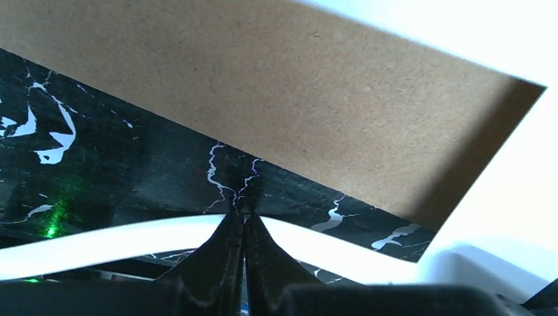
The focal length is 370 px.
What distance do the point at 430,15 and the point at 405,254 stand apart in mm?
130

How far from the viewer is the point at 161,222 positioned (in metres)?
0.147

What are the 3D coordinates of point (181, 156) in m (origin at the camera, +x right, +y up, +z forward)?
(-0.031, 0.001, 0.115)

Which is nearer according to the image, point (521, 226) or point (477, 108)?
point (477, 108)

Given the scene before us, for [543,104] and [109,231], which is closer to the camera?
[543,104]

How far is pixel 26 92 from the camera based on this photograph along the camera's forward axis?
0.091m

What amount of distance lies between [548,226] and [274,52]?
0.113 m

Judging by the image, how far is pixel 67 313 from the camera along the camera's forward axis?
0.098ft

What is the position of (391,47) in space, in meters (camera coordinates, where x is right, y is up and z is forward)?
(0.024, 0.023, 0.081)

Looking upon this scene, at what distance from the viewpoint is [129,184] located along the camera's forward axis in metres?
0.129

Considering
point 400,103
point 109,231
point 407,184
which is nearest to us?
point 400,103

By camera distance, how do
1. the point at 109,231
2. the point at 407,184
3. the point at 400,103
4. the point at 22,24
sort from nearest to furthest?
the point at 22,24 → the point at 400,103 → the point at 407,184 → the point at 109,231

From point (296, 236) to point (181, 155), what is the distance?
6.2 cm

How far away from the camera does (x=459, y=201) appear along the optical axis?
0.135 meters

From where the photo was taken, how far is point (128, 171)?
0.122 metres

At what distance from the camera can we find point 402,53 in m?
0.082

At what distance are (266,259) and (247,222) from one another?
0.120ft

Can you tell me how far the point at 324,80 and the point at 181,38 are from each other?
3.4cm

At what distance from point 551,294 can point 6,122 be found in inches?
7.79

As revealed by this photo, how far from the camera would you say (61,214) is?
0.485ft

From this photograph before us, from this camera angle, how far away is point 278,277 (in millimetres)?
81

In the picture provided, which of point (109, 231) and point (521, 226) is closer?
point (521, 226)

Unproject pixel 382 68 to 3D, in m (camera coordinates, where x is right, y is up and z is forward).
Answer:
(0.023, 0.020, 0.086)
